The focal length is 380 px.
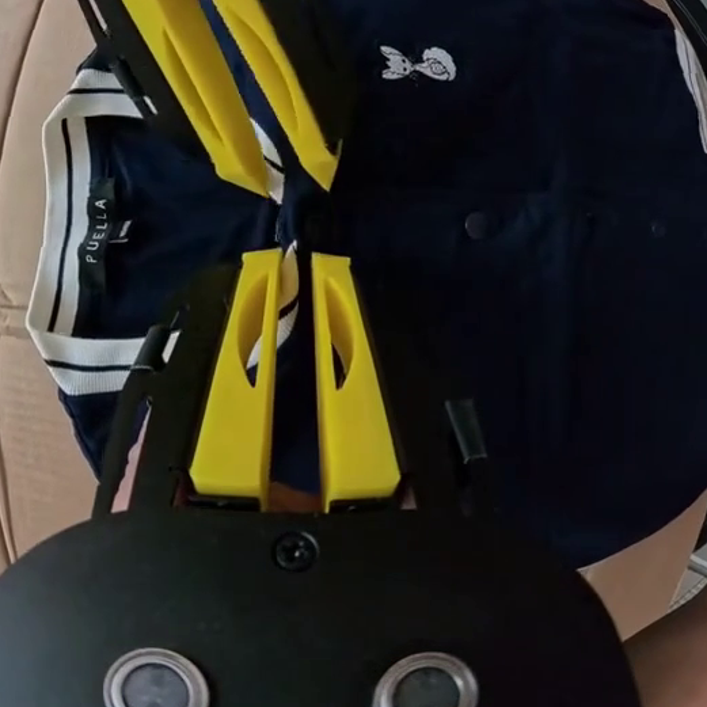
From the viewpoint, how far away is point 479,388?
32.1 centimetres

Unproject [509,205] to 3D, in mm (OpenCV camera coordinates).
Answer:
(137, -117, 298)

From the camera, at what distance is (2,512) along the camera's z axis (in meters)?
0.27

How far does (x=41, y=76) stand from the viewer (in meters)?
0.21

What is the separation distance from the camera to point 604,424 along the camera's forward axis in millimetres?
362

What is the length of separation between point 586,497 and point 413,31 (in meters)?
0.50

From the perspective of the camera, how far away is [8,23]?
0.18 metres

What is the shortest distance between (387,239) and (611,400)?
11.48 inches

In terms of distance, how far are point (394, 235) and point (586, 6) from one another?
42.3cm

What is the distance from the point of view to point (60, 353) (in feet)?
0.81

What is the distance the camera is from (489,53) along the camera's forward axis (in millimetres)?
286

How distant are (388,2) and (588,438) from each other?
1.545ft

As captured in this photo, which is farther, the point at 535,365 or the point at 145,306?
the point at 535,365

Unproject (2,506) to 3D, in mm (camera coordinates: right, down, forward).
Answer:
(-329, 181, 266)

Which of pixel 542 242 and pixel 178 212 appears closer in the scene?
pixel 178 212

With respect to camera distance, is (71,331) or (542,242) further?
(542,242)

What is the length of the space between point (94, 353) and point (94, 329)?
0.78 inches

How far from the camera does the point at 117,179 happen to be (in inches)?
9.42

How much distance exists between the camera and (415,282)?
293 millimetres

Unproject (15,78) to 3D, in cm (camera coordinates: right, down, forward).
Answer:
(-32.5, -25.1, 20.3)

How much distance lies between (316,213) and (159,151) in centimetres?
13.7
